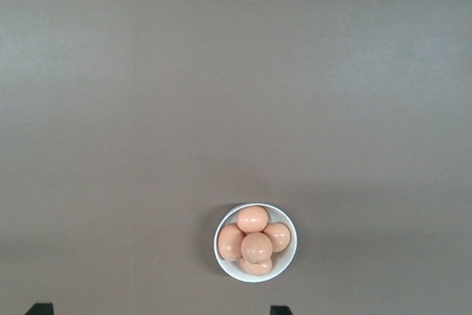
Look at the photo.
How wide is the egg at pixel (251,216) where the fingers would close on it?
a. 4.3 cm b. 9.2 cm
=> a
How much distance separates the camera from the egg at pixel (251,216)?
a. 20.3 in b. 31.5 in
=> a
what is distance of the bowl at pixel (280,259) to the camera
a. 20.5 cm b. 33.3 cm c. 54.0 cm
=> c
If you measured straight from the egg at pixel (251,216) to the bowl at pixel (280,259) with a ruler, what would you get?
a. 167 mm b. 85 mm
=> b
